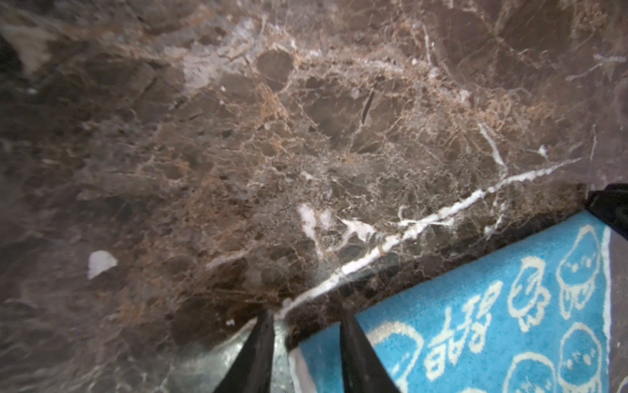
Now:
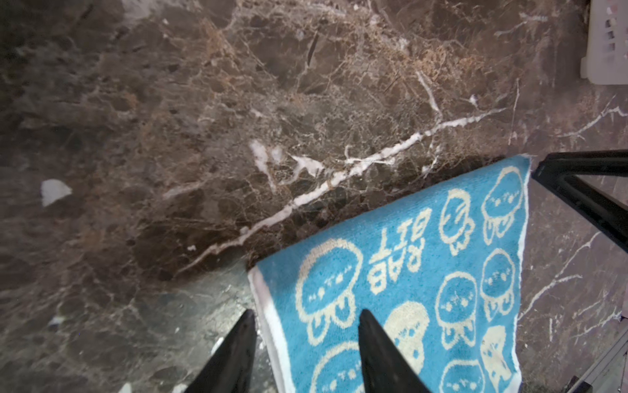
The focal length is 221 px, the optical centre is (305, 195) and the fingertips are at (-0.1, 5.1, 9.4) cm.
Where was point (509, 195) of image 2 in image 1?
[586, 258]
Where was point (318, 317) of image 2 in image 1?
out of view
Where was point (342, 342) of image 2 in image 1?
out of view
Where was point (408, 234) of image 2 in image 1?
[474, 312]
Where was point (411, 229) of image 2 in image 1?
[479, 306]
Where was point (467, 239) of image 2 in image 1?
[541, 312]
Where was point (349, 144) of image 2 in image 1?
[403, 205]
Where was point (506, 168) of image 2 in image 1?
[583, 228]
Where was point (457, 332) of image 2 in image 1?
out of view
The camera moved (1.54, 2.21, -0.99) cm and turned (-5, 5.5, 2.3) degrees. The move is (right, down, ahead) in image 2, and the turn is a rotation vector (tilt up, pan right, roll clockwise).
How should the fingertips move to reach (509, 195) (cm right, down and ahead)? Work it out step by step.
Same point in image 1: (586, 258)
Lens distortion: small, but non-square pixels can throw off triangulation
Depth: about 19.1 cm
Right of the camera: about 17.8 cm
Down from the camera: about -0.1 cm
Offset = (right, down, depth) - fingertips = (17.8, -0.1, 19.1) - (-0.1, 5.1, 9.4) = (17.9, -5.2, 9.7) cm
Would closing now pinch that exact spot? no
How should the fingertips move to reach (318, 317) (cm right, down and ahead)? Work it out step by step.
Same point in image 1: out of view, so can't triangulate
Depth: about 13.1 cm
Right of the camera: about 0.8 cm
Down from the camera: about 6.7 cm
Offset = (right, down, depth) - fingertips = (0.8, 6.7, 13.1) - (-0.1, 5.1, 9.4) = (0.9, 1.6, 3.7) cm
Would closing now pinch that exact spot? no
